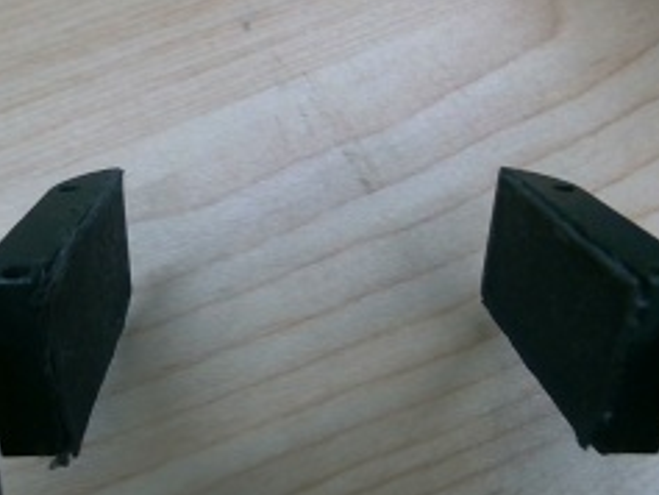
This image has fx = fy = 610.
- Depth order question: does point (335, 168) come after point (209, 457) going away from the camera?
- yes
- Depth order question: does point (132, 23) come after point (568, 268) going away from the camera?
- yes
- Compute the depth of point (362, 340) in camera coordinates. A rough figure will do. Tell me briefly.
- Roughly 11 centimetres.
